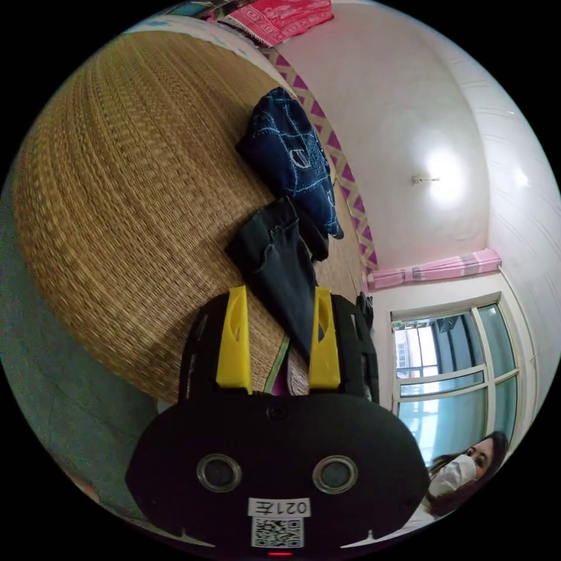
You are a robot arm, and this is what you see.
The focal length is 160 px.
Operator: Quick one: point (322,262) or point (368,272), which is farther out from the camera?
Robot: Point (368,272)
Operator: What is the distance between the camera and point (140,256) (mm)? A rough figure will do.
Robot: 109mm
Operator: Is it more than 400mm from the camera to point (249,219)? Reply YES or NO.
Robot: NO
Operator: How much distance separates the camera from point (372,286) (mm)? A rough figure will do.
Robot: 2255mm
Operator: How far are point (372,286) and point (332,218) from each other (mm)? A rough figure will do.
Robot: 2206mm
